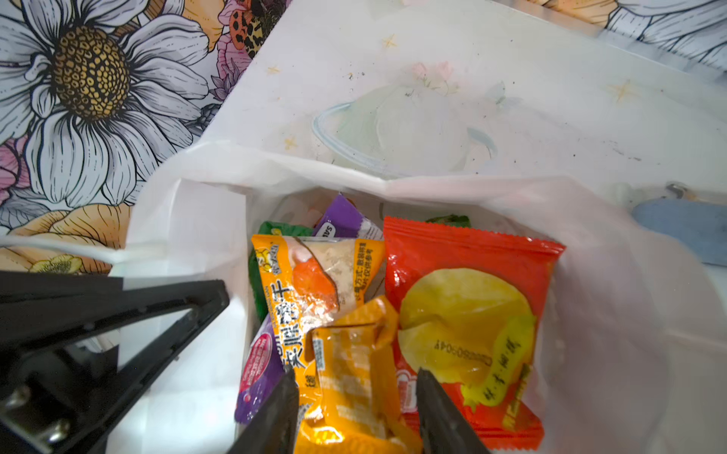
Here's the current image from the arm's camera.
Q1. Shove the purple pouch at (x=258, y=377) away from the red packet at (x=468, y=259): does it go left or right in this picture?
A1. left

Q2. Is a leftward sweep from the image centre the one that risks meeting the paper bag at (x=188, y=235)?
A2. yes

Q3. If a laser dot intended for the purple pouch at (x=258, y=377) fell on the red packet at (x=468, y=259), would the dot be off to the left or right of where it should be?
A3. right

